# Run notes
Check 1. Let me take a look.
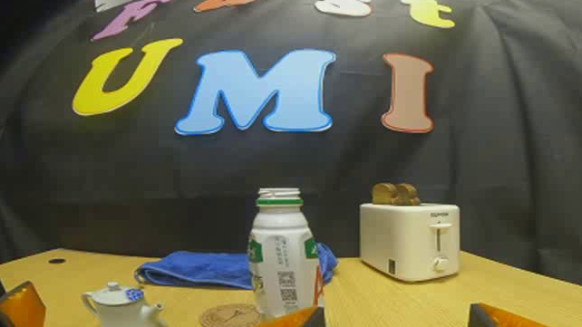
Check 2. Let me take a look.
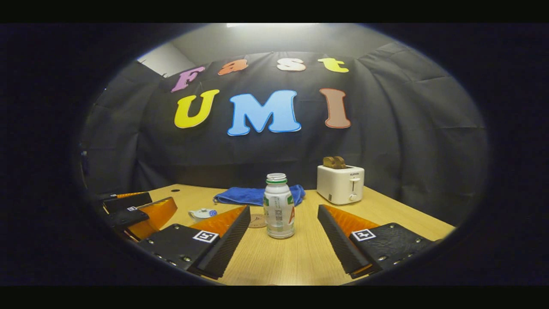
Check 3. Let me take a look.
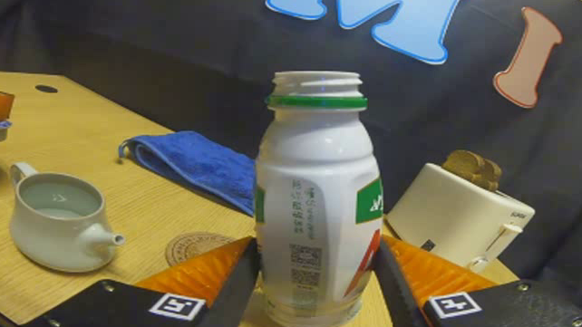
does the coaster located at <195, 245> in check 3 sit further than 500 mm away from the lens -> No.
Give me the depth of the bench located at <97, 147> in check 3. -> The depth is 333 mm.
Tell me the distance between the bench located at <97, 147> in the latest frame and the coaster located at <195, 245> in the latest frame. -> Straight line: 246 mm.
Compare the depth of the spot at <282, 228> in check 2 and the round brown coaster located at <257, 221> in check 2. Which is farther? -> My answer is the round brown coaster located at <257, 221> in check 2.
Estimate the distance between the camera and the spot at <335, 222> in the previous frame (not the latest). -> Estimated at 96 mm.
